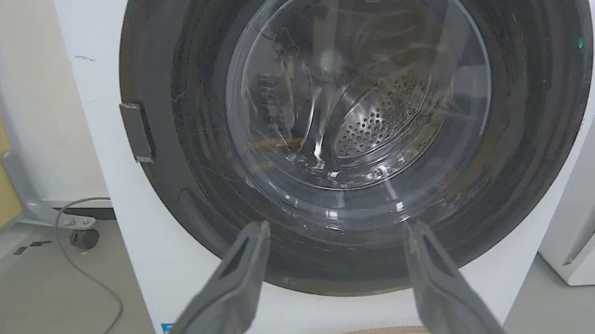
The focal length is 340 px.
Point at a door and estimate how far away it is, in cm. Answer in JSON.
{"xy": [528, 143], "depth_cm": 38.7}
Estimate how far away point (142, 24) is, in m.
0.306
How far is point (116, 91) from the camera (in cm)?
35.4
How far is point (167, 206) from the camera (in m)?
0.395
